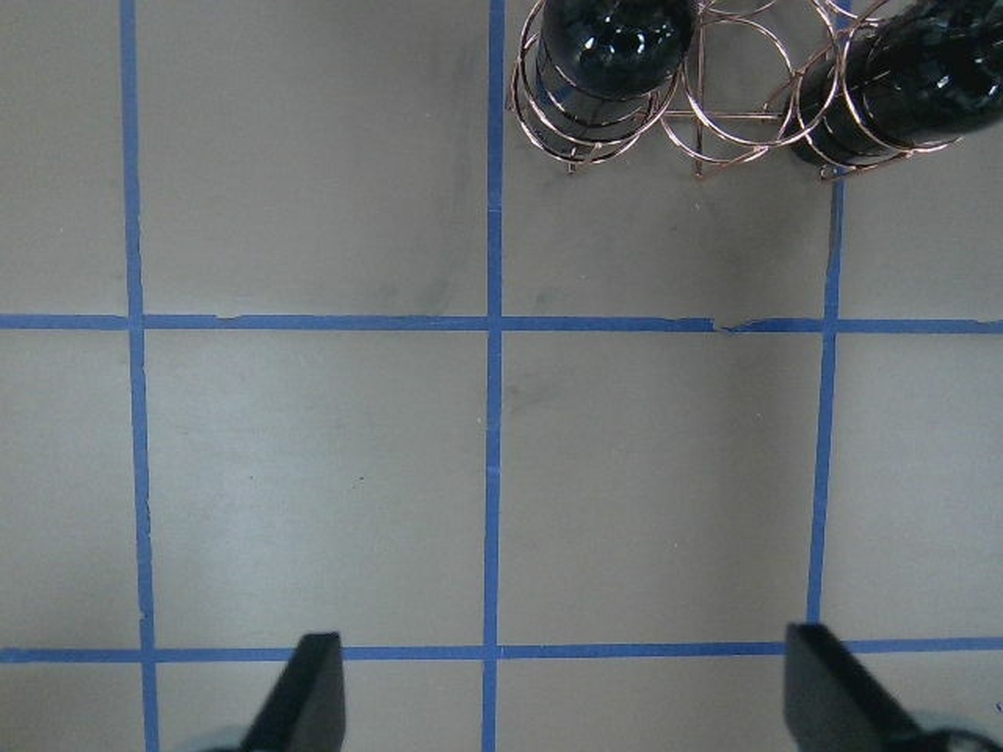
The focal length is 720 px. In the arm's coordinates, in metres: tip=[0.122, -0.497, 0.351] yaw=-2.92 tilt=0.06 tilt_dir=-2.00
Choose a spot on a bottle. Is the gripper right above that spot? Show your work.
Bottle: pixel (607, 54)
Where the gripper would land: (507, 434)
Gap right in the picture ≈ 0.043 m
Gap up in the picture ≈ 0.195 m
Picture right, in the arm's axes = (cos(yaw), sin(yaw)) = (cos(-2.92), sin(-2.92)) = (-0.976, -0.220)
Picture up, in the arm's axes = (-sin(yaw), cos(yaw)) = (0.220, -0.976)
Move = gap right * picture right + gap up * picture up = 0.043 * (-0.976, -0.220) + 0.195 * (0.220, -0.976) = (0.001, -0.200) m
Target = tip + move = (0.122, -0.497) + (0.001, -0.200) = (0.123, -0.697) m
Length of the move = sqrt(0.001^2 + (-0.200)^2) = 0.200 m
Lined up (within 0.02 m)? 0.200 >= 0.02, so no
